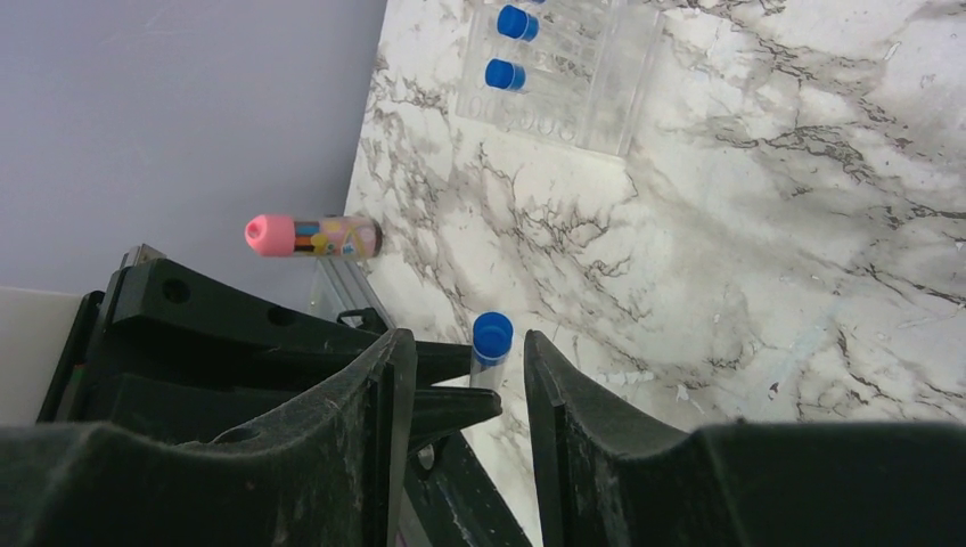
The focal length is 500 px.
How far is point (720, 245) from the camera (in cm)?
23.4
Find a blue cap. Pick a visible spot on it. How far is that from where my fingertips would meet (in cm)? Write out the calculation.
Where the fingertips would meet: pixel (468, 339), depth: about 14.9 cm
Blue cap: pixel (505, 73), depth: about 23.2 cm
Forward = object depth - fingertip depth = 23.2 - 14.9 = 8.3 cm
Right of the fingertips: about 1.4 cm
Down from the fingertips: about -11.4 cm
Distance = sqrt(forward^2 + right^2 + down^2) = sqrt(8.3^2 + 1.4^2 + (-11.4)^2) = 14.2 cm
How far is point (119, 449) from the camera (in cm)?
3.5
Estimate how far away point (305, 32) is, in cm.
54.7
